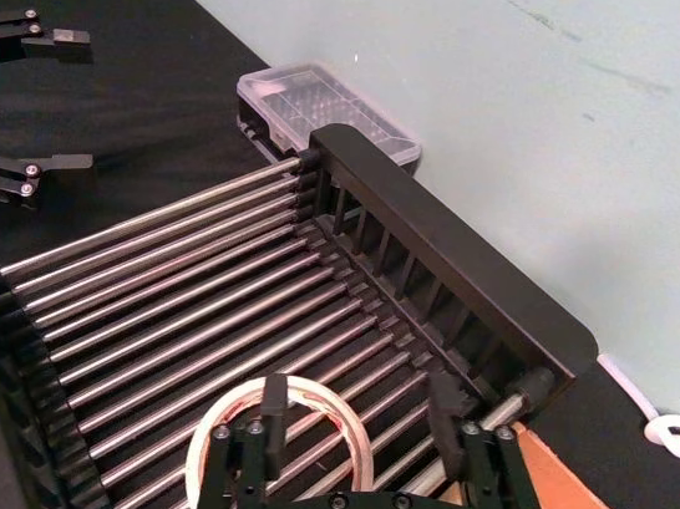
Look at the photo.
closer to camera: pixel [654, 26] or pixel [436, 46]? Pixel [654, 26].
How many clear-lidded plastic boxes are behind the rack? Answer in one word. One
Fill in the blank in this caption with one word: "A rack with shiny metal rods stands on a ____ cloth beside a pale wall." black
How far back from the lens is pixel [600, 101]? No need to be exact. Roughly 0.26m.
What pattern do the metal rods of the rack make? Parallel stripes
I'd like the distance from the camera to the white tape at [302, 385]. No need to be exact. Roughly 0.28m.
Which is nearer to us in this shot, pixel [552, 504] or pixel [526, 507]? Pixel [526, 507].
